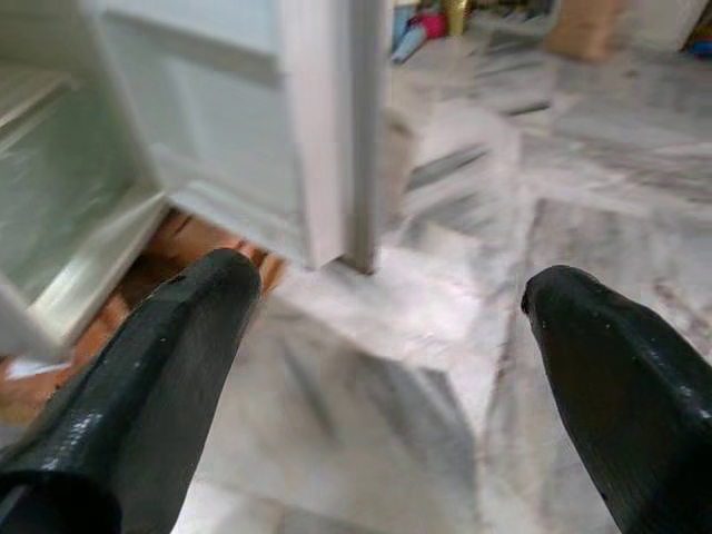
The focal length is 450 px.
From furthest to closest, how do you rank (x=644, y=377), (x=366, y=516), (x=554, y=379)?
1. (x=366, y=516)
2. (x=554, y=379)
3. (x=644, y=377)

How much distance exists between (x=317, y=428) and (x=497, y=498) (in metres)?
0.337

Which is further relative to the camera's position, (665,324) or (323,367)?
(323,367)

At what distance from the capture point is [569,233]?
1.188m

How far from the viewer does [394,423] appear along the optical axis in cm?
84.9

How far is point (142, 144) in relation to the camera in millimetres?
737

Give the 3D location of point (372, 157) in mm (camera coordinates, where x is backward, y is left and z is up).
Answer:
(-631, -25, 149)

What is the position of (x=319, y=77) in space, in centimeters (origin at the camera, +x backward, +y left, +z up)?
(-52.9, 4.1, 22.0)

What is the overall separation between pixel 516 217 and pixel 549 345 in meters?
1.211

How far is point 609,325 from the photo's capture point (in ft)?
0.239

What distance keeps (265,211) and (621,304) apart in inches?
27.65

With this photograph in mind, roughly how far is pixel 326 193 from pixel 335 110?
131 millimetres

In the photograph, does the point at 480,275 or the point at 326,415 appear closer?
the point at 326,415

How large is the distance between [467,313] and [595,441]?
0.962m

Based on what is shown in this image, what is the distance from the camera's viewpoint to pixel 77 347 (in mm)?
666

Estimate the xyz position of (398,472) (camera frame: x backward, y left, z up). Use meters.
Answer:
(-0.797, -0.079, -0.372)

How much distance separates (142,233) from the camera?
0.767 meters

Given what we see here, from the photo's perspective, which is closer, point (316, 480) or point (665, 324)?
point (665, 324)

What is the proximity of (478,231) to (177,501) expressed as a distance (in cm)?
117.4

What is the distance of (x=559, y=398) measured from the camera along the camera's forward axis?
0.091 meters

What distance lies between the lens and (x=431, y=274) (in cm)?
108.3

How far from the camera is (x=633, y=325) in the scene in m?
0.070

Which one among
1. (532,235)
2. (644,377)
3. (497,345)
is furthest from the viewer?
(532,235)
